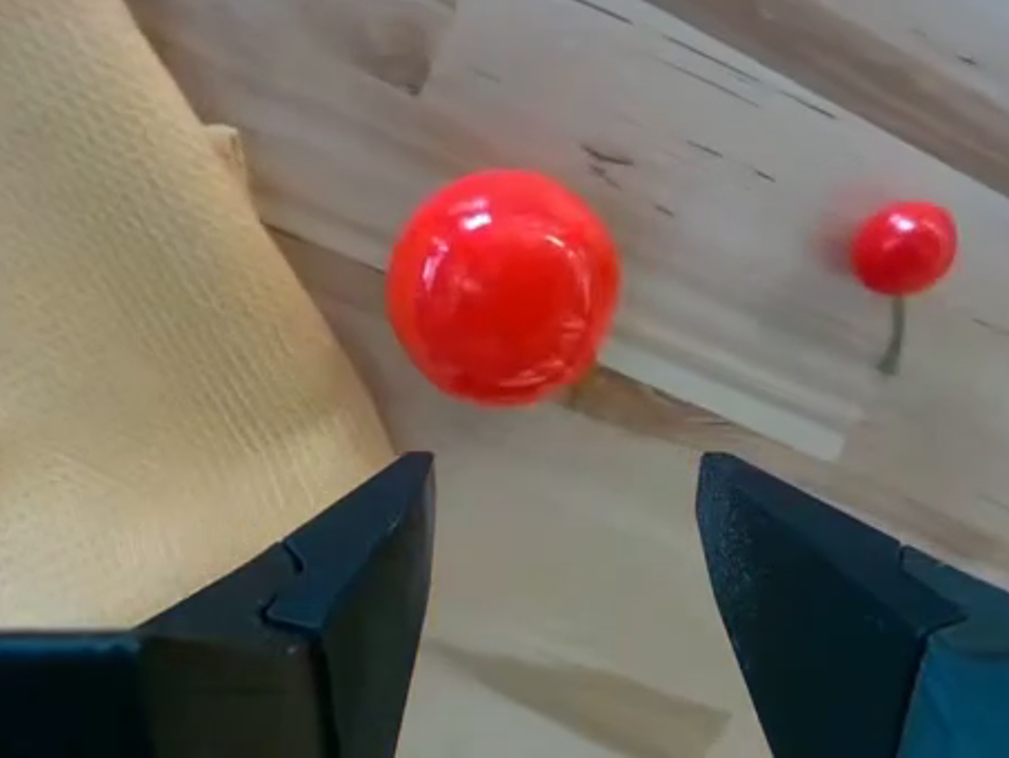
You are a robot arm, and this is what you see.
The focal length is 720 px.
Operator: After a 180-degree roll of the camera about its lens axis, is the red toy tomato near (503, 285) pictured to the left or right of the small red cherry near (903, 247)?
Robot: Right.
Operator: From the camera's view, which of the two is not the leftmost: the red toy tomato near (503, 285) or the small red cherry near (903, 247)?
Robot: The small red cherry.
